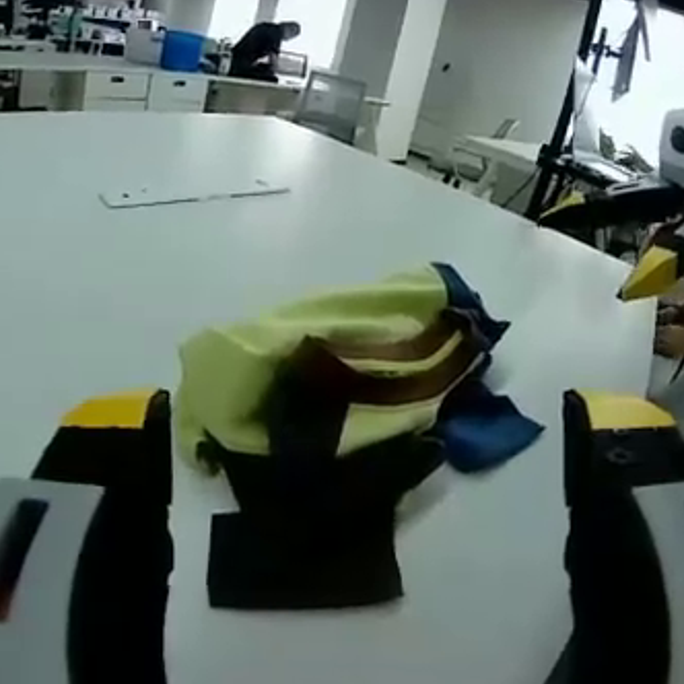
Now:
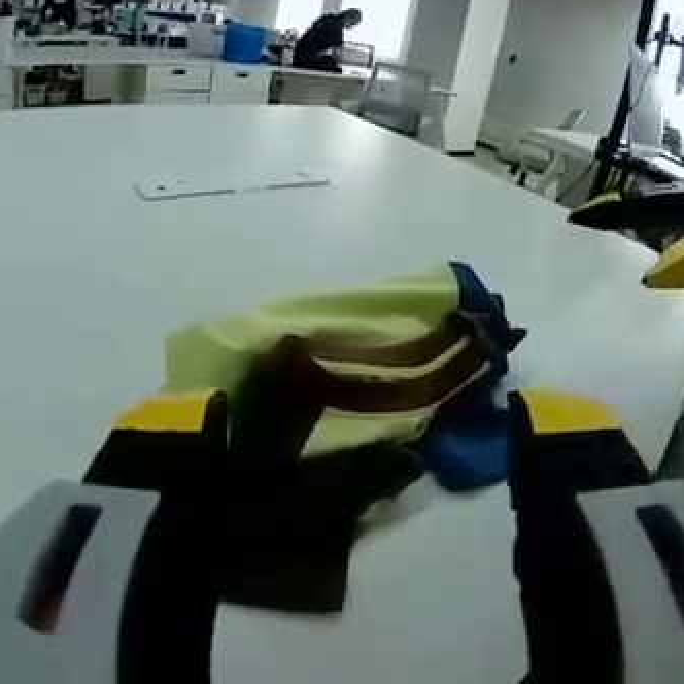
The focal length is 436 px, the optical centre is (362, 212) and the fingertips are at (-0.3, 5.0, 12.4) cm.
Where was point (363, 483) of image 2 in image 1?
[397, 473]
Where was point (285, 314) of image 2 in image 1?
[298, 316]
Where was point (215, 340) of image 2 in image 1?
[238, 346]
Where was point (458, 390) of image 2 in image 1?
[459, 380]
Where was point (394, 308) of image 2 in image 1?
[393, 306]
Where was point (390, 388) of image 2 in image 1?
[405, 381]
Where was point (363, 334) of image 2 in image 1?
[371, 333]
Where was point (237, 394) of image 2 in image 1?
[265, 395]
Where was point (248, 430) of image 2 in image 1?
[283, 433]
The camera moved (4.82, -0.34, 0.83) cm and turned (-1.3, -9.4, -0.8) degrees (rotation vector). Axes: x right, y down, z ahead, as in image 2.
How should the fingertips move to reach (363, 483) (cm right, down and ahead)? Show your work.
Match in image 1: (397, 473)
Lens distortion: large, but it has little effect on this depth
Corrected for the turn = (397, 473) rotated by (1.3, 9.4, 0.8) degrees = (466, 467)
Shift in x = 466 − 363 = 103 px
Pixels from centre = 466 − 362 = 104 px
Depth = (focal length × move right − pixels from centre × move ahead) / shift = (436 × 4.82 − 104 × 0.83) / 103 = (2101.52 − 86.32) / 103 = 2015.2 / 103 = 19.6 cm
Right of the camera ≈ 0.1 cm
Down from the camera ≈ 14.2 cm
From the fingertips = (right, down, depth) − fingertips = (0.1, 14.2, 19.6) − (-0.3, 5.0, 12.4) = (0.4, 9.2, 7.2) cm
If I closed now, would that point be between the fingertips? no
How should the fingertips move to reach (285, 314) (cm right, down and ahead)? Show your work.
Match in image 1: (298, 316)
Lens distortion: small
Corrected for the turn = (298, 316) rotated by (1.3, 9.4, 0.8) degrees = (369, 304)
Shift in x = 369 − 285 = 84 px
Pixels from centre = 369 − 362 = 7 px
Depth = (focal length × move right − pixels from centre × move ahead) / shift = (436 × 4.82 − 7 × 0.83) / 84 = (2101.52 − 5.81) / 84 = 2095.71 / 84 = 24.9 cm
Right of the camera ≈ -4.5 cm
Down from the camera ≈ 6.0 cm
From the fingertips = (right, down, depth) − fingertips = (-4.5, 6.0, 24.9) − (-0.3, 5.0, 12.4) = (-4.2, 1.0, 12.5) cm
If I closed now, would that point be between the fingertips? no
